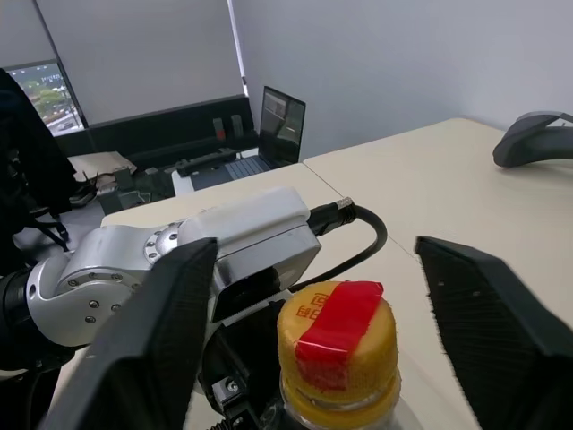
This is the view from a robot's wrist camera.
what is distance of the surface at (245, 411) to the camera
A. 5 inches
B. 17 inches
C. 30 inches
D. 10 inches
Answer:
A.
The surface at (505, 279) is how far from the camera?
A. 2 inches
B. 3 inches
Answer:
B.
From this vantage point, how far off is the cap seen at (337, 344)?
A. 2 inches
B. 3 inches
Answer:
B.
Can you see whether the surface at (234, 279) or the surface at (512, 322) is farther from the camera?
A. the surface at (234, 279)
B. the surface at (512, 322)
Answer:
A.
Estimate depth: the surface at (510, 295).
A. 6 inches
B. 3 inches
Answer:
B.
I want to know how far the surface at (269, 195) is from the camera.
A. 7 inches
B. 5 inches
Answer:
B.
